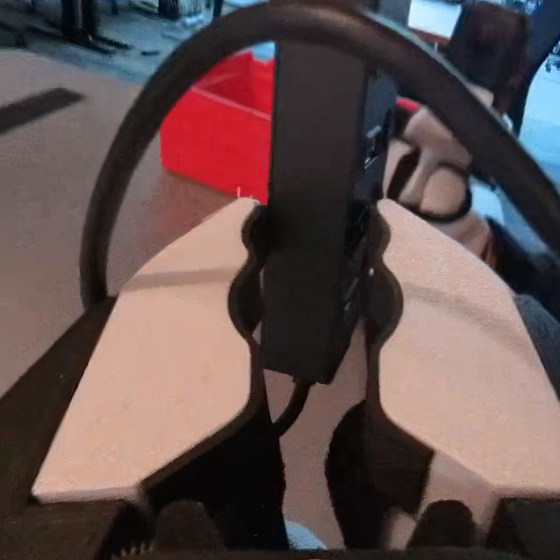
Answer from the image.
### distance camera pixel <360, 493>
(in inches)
9 in, roughly.

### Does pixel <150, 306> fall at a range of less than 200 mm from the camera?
Yep.

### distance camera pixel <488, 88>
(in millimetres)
296 mm from the camera.

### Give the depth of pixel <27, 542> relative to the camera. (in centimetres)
The depth is 6 cm.

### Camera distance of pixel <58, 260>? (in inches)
Roughly 16 in.

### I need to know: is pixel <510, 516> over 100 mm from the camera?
Nope.

